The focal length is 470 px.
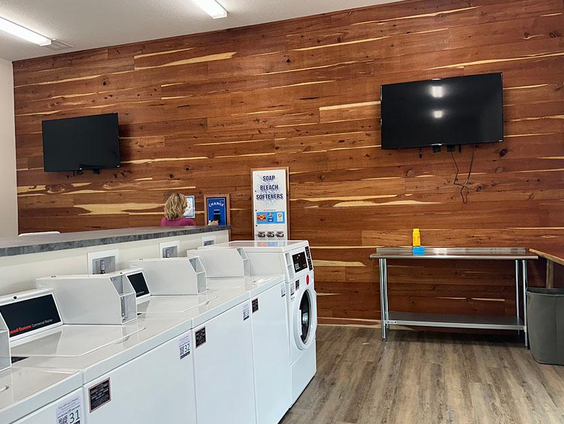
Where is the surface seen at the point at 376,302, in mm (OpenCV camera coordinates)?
(947, 907, 4631)

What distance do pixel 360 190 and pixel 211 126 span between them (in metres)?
1.81

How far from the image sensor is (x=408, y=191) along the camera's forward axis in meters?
4.51

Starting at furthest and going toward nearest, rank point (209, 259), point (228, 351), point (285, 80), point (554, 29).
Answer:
point (285, 80) > point (554, 29) > point (209, 259) > point (228, 351)

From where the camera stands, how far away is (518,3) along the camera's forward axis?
4197 mm

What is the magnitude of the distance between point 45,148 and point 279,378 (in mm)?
4600

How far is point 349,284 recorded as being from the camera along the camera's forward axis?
4725mm

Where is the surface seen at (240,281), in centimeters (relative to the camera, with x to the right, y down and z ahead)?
(-24, 40, 267)

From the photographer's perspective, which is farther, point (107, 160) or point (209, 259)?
point (107, 160)

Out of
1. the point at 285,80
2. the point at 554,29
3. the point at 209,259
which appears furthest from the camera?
the point at 285,80

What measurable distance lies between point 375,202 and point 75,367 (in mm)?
3705

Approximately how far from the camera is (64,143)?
18.7 ft

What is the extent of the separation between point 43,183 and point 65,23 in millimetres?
2077

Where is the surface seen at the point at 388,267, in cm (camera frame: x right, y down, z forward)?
(105, 55, 460)

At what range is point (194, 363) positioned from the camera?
1765 mm

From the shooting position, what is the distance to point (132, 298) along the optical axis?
1.84m

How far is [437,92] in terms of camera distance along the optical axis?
4.32m

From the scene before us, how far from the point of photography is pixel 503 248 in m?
4.16

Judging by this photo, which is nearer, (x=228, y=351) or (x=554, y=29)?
(x=228, y=351)

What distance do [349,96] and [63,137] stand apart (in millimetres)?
3505

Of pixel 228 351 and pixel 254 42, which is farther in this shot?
pixel 254 42

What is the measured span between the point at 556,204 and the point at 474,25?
1803 mm

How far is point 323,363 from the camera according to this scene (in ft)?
12.0
